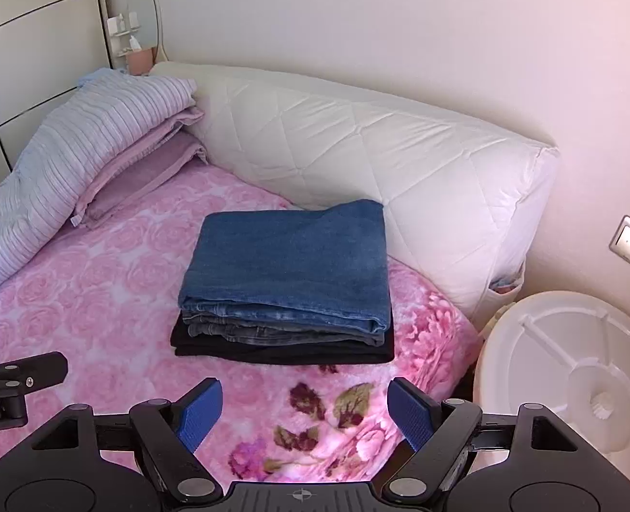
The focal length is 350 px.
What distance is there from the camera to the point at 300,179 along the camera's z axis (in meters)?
0.833

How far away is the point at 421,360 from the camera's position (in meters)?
0.601

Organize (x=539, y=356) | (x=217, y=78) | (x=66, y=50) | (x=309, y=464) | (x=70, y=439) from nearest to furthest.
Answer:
(x=70, y=439) < (x=309, y=464) < (x=539, y=356) < (x=217, y=78) < (x=66, y=50)

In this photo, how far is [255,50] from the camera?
101.2cm

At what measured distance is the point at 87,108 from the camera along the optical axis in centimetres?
89.1

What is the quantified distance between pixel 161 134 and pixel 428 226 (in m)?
0.761

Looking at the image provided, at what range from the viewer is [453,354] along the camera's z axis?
2.230ft

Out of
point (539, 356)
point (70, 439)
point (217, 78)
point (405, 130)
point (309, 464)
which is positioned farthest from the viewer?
point (217, 78)

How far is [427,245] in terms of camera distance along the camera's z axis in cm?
68.9

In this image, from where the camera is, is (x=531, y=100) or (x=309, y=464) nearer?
(x=309, y=464)

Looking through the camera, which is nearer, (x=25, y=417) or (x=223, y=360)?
(x=25, y=417)

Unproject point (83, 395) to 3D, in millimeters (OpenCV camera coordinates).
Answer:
(-411, 236, 503)

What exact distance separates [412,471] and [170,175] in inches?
42.60

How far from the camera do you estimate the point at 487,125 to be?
62.0 centimetres

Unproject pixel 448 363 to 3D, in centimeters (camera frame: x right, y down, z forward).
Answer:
(27.6, 21.2, 67.6)

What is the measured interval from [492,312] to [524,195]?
10.60 inches

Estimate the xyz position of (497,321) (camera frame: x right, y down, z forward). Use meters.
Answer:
(0.341, 0.112, 0.598)

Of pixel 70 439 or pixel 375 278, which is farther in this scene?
pixel 375 278

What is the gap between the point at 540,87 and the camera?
1.835 ft

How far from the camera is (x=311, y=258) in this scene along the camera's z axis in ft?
2.002

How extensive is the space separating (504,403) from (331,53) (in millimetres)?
889

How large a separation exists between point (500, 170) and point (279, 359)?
514 mm

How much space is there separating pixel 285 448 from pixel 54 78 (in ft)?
6.780
